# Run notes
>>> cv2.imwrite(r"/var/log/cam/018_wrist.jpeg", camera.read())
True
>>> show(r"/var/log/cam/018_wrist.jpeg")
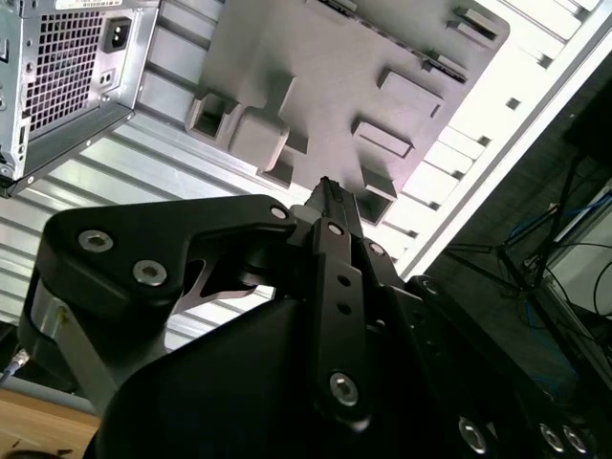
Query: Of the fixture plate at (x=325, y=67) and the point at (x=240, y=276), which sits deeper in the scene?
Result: The fixture plate at (x=325, y=67).
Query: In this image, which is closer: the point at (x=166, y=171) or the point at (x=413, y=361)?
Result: The point at (x=413, y=361).
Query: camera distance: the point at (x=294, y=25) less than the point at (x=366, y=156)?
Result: Yes.
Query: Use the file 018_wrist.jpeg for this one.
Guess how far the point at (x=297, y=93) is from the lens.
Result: 33.4 centimeters.
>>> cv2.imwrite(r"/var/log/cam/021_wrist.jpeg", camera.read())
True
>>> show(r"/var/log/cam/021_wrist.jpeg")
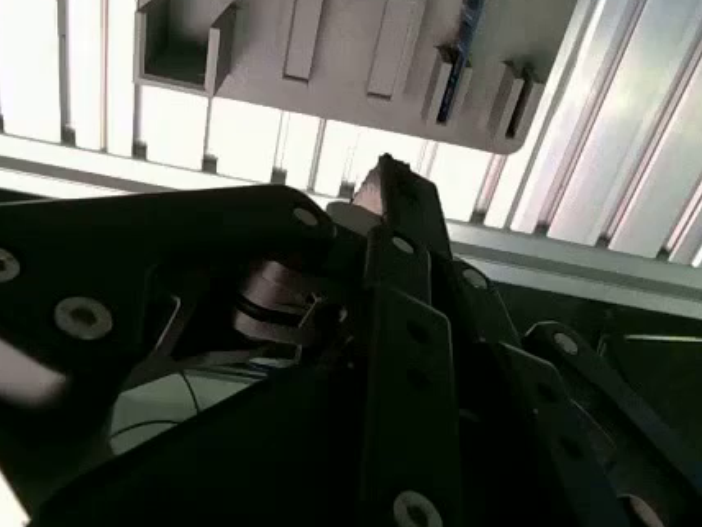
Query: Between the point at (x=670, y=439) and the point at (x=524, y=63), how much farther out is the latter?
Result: 22.0 centimeters.
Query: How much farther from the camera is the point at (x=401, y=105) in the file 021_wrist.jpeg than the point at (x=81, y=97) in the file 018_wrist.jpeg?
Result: 5.7 centimeters.
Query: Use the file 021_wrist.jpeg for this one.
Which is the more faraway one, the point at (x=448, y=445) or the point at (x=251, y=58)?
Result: The point at (x=251, y=58).
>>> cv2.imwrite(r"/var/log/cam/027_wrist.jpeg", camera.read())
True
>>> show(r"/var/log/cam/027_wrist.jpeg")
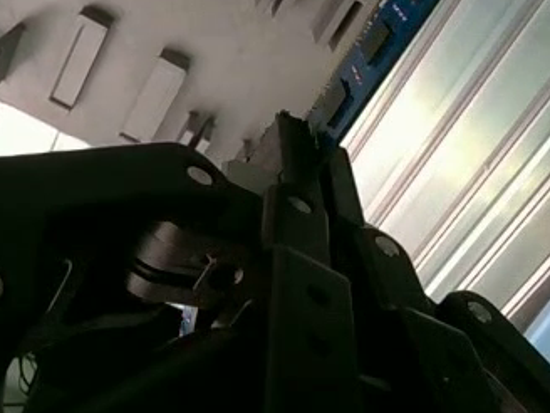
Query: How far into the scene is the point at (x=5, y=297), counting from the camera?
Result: 7.3 centimeters.
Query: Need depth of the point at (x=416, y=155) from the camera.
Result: 40.4 centimeters.
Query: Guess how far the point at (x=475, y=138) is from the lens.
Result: 39.8 centimeters.
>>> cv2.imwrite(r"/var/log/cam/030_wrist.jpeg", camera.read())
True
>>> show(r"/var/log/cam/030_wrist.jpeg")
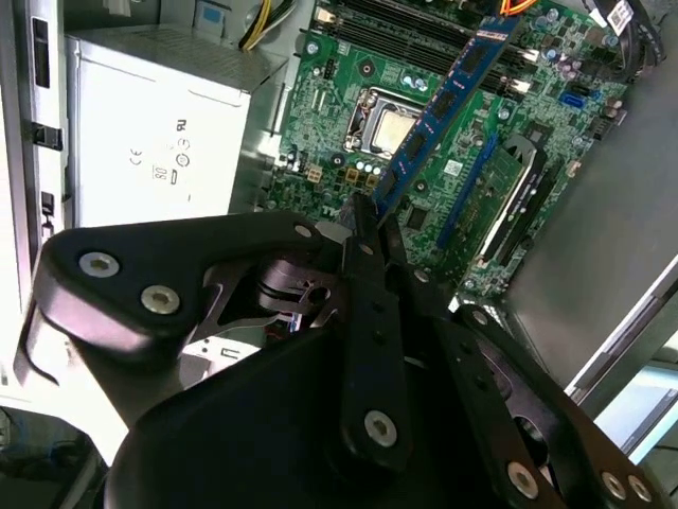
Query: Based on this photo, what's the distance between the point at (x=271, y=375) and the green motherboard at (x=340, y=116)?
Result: 29.0 centimeters.
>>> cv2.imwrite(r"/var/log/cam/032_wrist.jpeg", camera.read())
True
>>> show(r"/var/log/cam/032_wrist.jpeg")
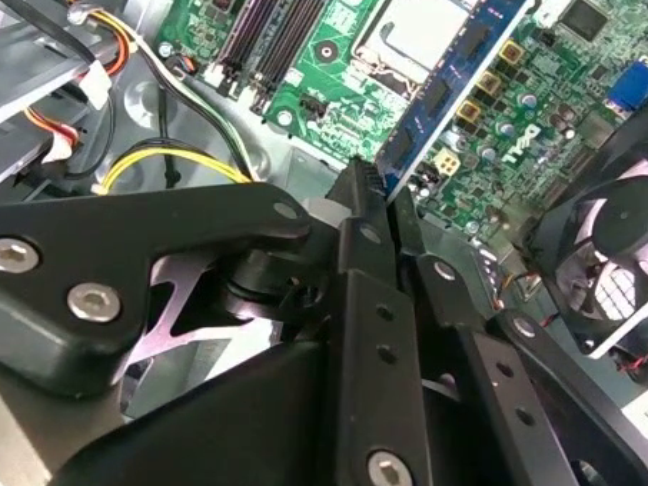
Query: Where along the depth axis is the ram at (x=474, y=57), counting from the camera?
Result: 15.2 centimeters.
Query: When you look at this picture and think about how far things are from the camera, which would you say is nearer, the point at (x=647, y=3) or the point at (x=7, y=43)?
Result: The point at (x=7, y=43).
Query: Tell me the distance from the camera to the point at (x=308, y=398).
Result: 7.9 centimeters.
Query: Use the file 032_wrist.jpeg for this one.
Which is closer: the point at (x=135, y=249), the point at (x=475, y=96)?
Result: The point at (x=135, y=249).
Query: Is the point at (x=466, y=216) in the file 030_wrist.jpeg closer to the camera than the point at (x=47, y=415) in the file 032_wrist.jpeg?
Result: No.
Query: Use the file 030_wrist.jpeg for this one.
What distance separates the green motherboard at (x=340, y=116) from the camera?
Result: 33.4 centimeters.
